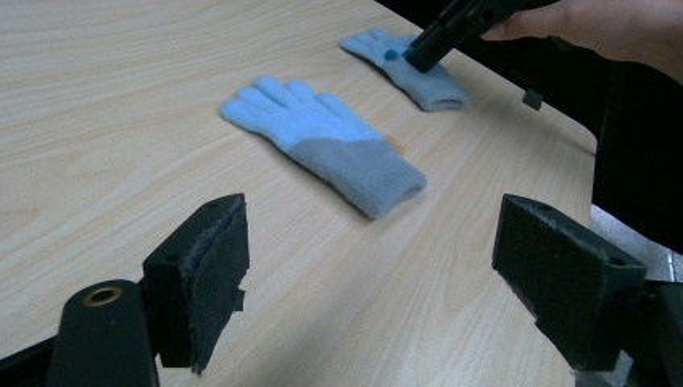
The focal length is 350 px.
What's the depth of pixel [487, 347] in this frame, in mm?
Maybe 167 millimeters.
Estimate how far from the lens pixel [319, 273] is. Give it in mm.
It's 167 millimeters away.
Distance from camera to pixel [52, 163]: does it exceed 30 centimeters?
No.
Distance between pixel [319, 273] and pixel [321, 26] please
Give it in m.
Around 0.285 meters.
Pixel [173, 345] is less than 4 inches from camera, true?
Yes.
